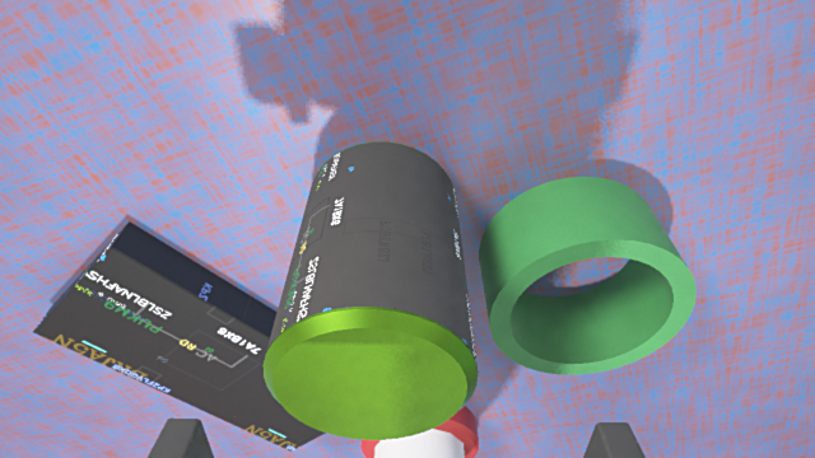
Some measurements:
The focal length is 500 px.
sideways offset of the can from fingertips (millimetres; use signs: + is right): -8
the roll of tape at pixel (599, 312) approach-axis distance ahead of gripper (millimetres): 130
TCP to the can along tool axis (millimetres): 38
the roll of tape lateral offset from the gripper axis (millimetres; count right as positive): 110
gripper lateral delta to the box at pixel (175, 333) (millimetres; positive means right): -132
gripper advance to level with the box (millimetres): 129
